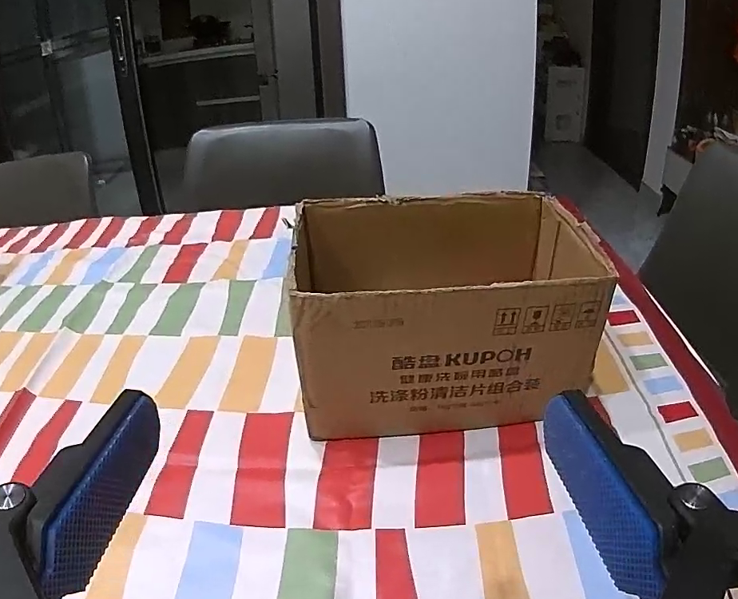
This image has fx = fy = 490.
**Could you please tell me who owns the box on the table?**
I'm sorry, but I can't tell who owns it from the photo.

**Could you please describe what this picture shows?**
An open cardboard box sits on a table covered with a colourful striped cloth, with dark chairs around it and two blue-padded gripper fingers in the foreground.

**Do you think the surface at (81,79) or the open cardboard box seen at (450,346) is closer to the camera?**
open cardboard box seen at (450,346)

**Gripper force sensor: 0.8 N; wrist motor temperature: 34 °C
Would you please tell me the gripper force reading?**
The gripper force reading is 0.8 N.

**Between the striped tablecloth seen at (230,474) and the surface at (511,107), which is further from where the shot was taken?**
surface at (511,107)

